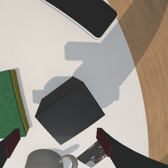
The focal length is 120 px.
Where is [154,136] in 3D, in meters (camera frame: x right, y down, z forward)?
(0.196, 0.135, 0.281)

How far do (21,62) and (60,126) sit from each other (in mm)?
126

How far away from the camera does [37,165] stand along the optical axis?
167mm

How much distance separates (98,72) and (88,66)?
22 millimetres

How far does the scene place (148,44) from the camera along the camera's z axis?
23.6 centimetres

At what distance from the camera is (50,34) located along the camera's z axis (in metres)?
0.19

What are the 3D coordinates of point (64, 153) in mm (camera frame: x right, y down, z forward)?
(-36, 144, 227)

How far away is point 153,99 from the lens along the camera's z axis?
25.8cm

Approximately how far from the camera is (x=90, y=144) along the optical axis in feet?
0.78

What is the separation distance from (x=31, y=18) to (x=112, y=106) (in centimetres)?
21.7

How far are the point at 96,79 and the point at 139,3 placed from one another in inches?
7.99

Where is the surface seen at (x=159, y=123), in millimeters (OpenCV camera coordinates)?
(204, 101, 278)

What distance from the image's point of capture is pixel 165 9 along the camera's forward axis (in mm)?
241

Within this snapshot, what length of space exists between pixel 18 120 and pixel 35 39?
134mm

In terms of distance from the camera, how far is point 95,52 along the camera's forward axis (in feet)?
0.69

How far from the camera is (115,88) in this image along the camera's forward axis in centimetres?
22.9

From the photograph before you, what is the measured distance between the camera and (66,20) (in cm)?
19.2
